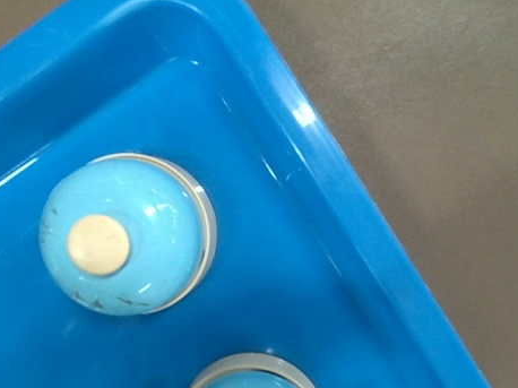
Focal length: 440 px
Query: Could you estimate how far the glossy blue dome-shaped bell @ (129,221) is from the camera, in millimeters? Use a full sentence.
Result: In this image, the depth of the glossy blue dome-shaped bell @ (129,221) is roughly 148 mm.
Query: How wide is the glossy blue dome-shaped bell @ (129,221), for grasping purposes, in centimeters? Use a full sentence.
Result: Width-wise, the glossy blue dome-shaped bell @ (129,221) comes in at 6.2 cm.
